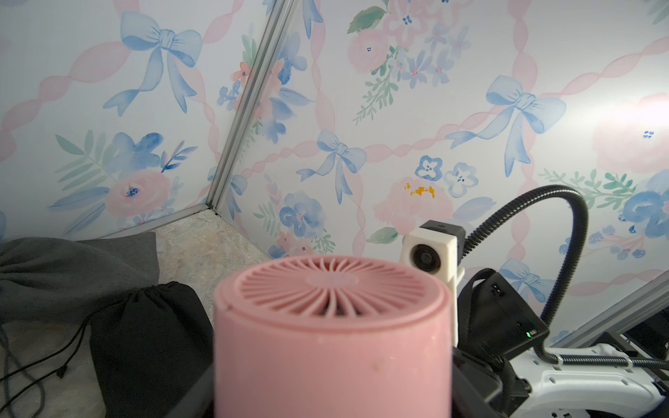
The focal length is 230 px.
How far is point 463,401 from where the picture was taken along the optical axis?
0.071m

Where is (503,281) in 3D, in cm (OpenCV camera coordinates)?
(14.2, 5.2, 19.1)

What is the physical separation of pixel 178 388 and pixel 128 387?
34.6 cm

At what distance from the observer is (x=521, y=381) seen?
0.735 feet

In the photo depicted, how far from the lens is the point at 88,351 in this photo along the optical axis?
0.353 m

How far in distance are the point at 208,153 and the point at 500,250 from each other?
79.2 cm

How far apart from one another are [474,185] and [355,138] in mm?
297

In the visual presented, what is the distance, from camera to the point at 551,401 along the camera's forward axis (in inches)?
9.71

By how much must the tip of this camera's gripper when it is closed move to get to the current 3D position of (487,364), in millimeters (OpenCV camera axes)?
(129, 65, 95)

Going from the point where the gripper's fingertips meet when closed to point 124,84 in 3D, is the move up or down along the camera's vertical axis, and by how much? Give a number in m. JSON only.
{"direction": "up", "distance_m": 0.250}

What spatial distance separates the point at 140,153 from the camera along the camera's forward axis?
0.479 m

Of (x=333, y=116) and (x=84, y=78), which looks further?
(x=333, y=116)

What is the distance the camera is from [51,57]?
0.988 ft

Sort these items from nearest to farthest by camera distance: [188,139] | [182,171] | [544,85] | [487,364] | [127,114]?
[487,364], [127,114], [544,85], [188,139], [182,171]

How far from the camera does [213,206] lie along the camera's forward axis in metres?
0.773

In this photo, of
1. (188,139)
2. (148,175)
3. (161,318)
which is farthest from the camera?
(188,139)

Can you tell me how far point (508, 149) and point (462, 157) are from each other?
87 mm

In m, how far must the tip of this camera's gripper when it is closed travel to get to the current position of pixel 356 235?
0.583

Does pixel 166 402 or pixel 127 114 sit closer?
pixel 166 402

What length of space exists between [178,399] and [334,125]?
0.598 metres

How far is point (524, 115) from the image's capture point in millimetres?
474

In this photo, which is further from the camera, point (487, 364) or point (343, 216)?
point (343, 216)

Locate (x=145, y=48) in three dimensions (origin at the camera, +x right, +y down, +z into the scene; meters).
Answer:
(-0.302, -0.253, 0.382)

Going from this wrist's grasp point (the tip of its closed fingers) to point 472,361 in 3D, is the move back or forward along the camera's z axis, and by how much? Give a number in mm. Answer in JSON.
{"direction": "back", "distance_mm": 19}

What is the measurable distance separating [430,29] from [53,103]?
650mm

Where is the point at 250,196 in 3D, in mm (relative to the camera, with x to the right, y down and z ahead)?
(-257, -50, 753)

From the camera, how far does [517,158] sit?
0.498 meters
